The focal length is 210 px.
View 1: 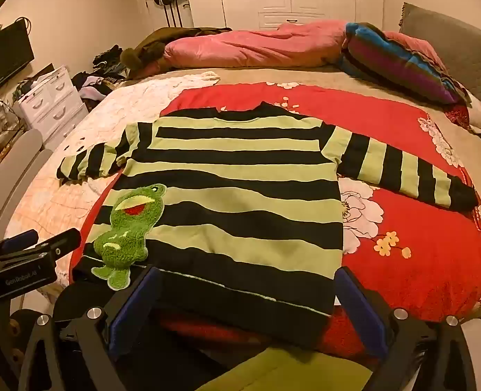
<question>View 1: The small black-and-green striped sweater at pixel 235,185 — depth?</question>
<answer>Maybe 353mm.</answer>
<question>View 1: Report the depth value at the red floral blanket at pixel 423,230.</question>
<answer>The camera is 251mm from the red floral blanket at pixel 423,230.</answer>
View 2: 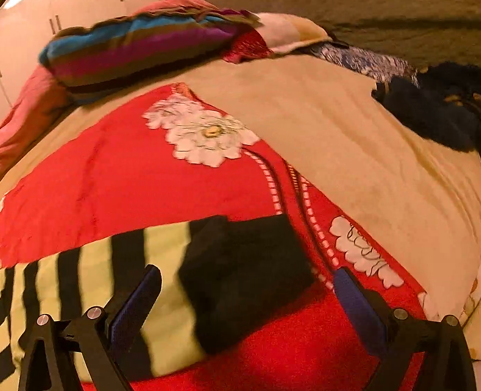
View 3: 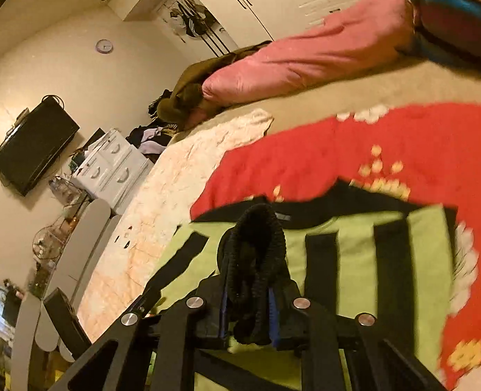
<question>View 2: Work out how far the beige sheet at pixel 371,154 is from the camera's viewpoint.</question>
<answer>240mm or so.</answer>
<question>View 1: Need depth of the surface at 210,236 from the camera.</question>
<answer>I'd say 294mm.</answer>
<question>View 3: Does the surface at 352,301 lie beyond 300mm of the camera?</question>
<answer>no</answer>
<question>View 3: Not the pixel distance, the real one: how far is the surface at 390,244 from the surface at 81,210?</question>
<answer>Estimated: 1738mm.</answer>
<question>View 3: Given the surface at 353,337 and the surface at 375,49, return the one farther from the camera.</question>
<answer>The surface at 375,49 is more distant.</answer>
